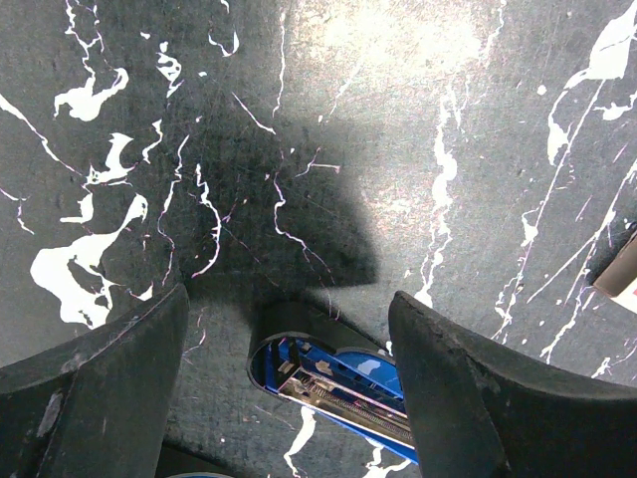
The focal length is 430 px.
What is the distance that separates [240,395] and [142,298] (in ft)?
0.196

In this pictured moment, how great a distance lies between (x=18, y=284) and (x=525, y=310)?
7.49 inches

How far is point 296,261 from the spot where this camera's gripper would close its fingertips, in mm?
12

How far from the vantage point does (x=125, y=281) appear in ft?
0.473

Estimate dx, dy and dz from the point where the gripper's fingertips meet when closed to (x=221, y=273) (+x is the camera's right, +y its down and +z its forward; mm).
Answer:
(-22, -7, 0)

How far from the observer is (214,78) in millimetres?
121

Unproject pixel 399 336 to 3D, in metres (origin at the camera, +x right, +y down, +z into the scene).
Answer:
(0.025, 0.030, 0.135)

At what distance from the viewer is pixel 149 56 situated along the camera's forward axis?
4.57 inches

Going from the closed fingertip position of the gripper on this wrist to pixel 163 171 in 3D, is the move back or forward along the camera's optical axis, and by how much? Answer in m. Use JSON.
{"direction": "back", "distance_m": 0.018}

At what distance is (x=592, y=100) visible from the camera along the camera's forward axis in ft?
0.471

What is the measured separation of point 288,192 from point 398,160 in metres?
0.037

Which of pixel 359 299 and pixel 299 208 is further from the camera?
pixel 359 299

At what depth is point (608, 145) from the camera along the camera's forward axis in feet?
0.499

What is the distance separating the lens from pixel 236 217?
0.141m

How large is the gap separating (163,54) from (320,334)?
0.096 meters

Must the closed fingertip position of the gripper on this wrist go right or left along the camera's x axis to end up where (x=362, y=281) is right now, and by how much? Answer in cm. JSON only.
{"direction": "right", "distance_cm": 2.8}

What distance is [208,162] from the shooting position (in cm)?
13.2

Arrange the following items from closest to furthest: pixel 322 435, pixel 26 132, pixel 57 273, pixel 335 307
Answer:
1. pixel 26 132
2. pixel 57 273
3. pixel 335 307
4. pixel 322 435

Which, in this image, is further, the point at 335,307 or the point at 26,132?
the point at 335,307

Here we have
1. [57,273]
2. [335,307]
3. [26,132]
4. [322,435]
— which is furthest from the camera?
[322,435]

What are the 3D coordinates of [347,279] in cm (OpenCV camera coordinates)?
(1.0, 1.5, 15.9)

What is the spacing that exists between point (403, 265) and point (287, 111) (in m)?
0.070

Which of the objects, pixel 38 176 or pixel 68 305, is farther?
pixel 68 305

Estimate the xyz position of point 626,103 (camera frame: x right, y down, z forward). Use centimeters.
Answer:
(10.0, -4.4, 14.6)

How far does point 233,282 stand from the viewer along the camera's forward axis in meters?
0.152

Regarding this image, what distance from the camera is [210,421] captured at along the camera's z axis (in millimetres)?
180

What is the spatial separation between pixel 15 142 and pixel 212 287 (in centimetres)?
7.5
